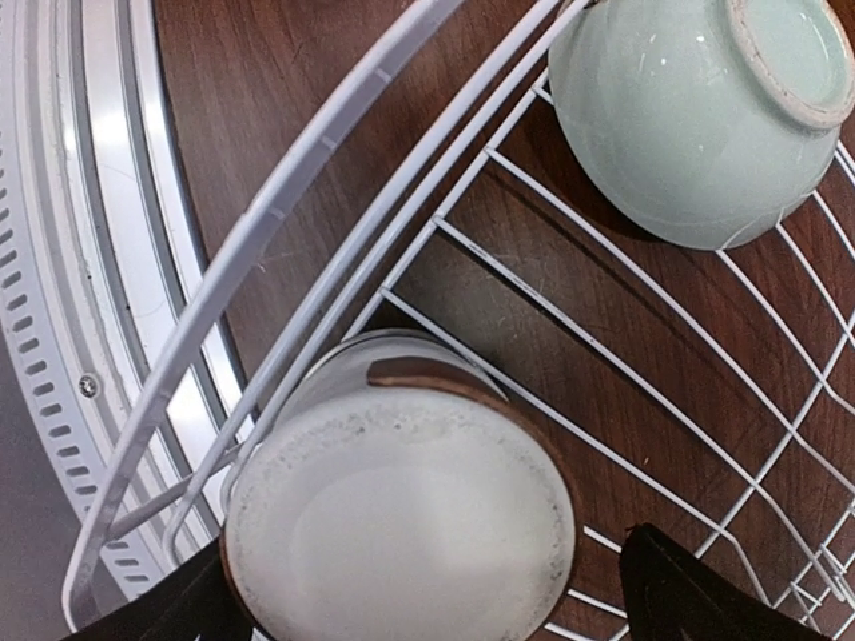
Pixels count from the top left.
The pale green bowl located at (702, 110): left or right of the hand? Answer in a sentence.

I'm going with right.

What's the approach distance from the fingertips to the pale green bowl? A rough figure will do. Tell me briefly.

Estimated 52 mm.

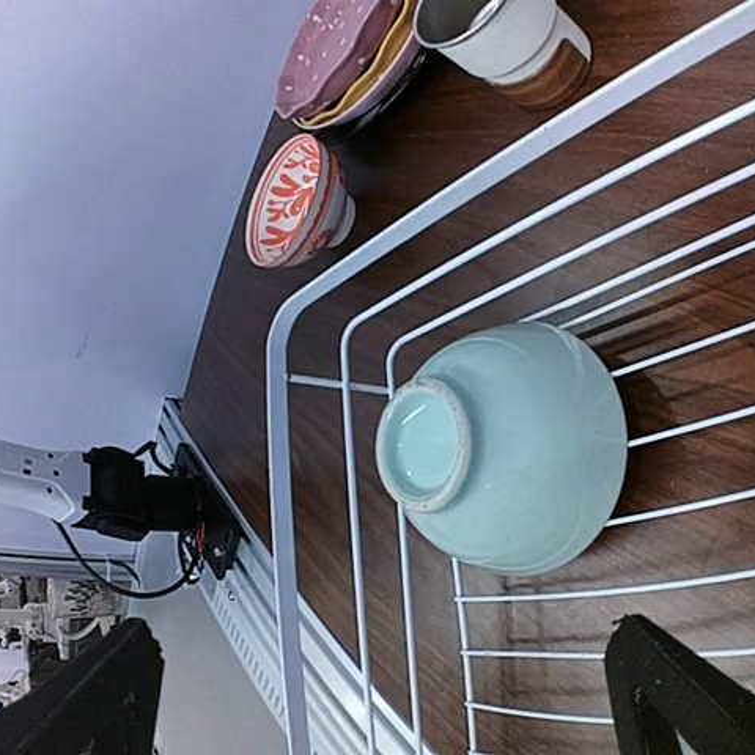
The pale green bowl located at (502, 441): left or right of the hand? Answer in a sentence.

I'm going with right.

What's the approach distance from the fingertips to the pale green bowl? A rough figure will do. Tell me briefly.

Estimated 101 mm.

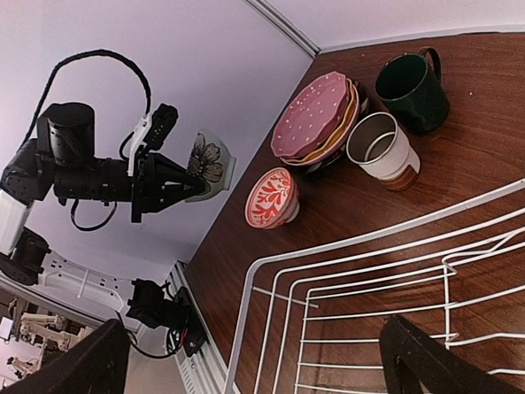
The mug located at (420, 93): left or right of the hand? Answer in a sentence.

I'm going with right.

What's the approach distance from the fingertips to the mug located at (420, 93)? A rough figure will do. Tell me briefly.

Estimated 281 mm.

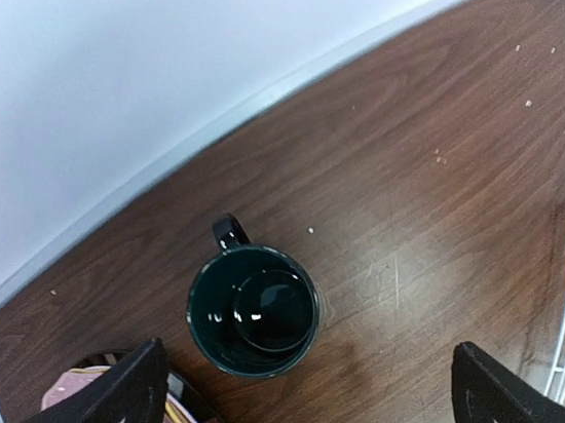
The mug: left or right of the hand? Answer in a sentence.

I'm going with left.

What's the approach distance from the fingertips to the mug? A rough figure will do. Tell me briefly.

Estimated 146 mm.

